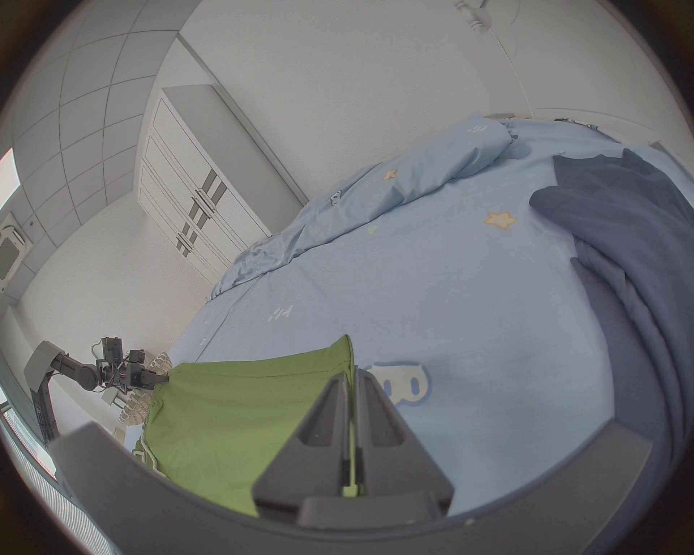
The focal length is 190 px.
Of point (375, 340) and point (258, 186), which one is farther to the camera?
point (258, 186)

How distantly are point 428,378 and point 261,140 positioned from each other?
181.5 cm

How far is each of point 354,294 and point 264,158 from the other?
1.647 m

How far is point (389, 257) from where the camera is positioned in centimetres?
24.0

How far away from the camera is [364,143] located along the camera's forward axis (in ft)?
3.699

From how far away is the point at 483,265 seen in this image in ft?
0.464

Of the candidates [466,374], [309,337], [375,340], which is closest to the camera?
[466,374]

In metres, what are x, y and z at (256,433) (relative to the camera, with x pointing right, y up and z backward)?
(-0.078, -0.137, -0.126)

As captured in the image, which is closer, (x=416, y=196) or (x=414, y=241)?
(x=414, y=241)

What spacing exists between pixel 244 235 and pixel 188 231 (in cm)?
80.1

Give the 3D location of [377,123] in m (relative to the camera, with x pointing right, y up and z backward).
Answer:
(0.208, 1.023, -1.008)

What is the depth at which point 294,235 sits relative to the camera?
1.709ft

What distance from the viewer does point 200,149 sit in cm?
89.7

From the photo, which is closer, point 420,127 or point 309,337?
point 309,337

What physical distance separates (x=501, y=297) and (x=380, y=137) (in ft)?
4.469

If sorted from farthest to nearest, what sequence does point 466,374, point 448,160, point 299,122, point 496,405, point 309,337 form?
point 299,122 → point 448,160 → point 309,337 → point 466,374 → point 496,405

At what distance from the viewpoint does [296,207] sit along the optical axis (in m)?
1.515

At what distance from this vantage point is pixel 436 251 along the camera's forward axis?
193 mm

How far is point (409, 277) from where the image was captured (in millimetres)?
188

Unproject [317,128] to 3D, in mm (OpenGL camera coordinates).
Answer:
(-204, 1087, -1126)

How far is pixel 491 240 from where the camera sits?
0.154 meters

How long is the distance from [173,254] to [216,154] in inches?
66.48

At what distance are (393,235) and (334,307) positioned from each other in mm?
142
